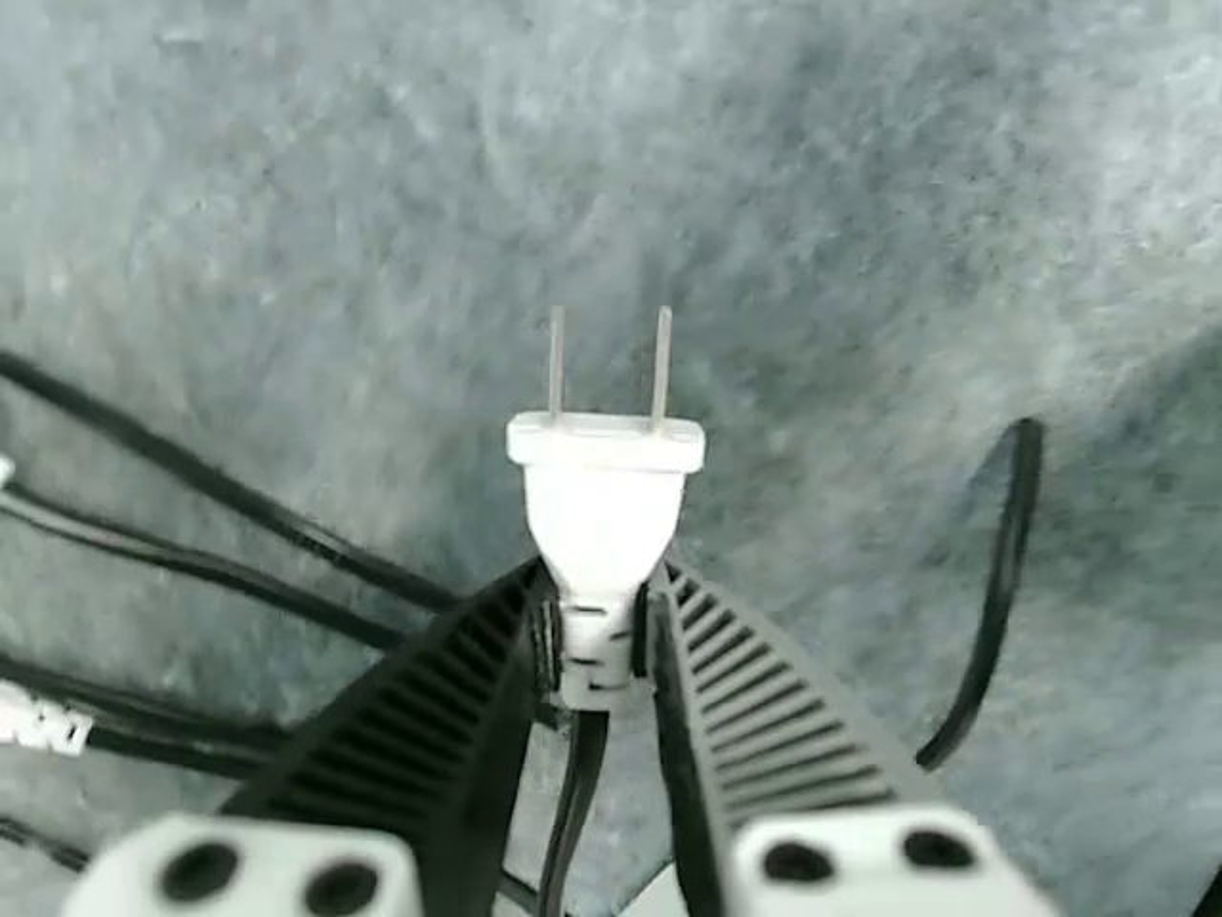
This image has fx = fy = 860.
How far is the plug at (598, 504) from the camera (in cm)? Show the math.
Actual size ≈ 2.2 cm
Opposite edges: (528, 521), (684, 485)
Size in pixels = √((684 - 528)² + (521 - 485)²) = 160 px
Depth = focal length · actual size / size in pixels = 860 · 2.2 / 160 = 11.8 cm
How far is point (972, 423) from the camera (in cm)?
16.6
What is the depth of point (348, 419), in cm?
17.0
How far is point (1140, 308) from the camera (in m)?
0.156
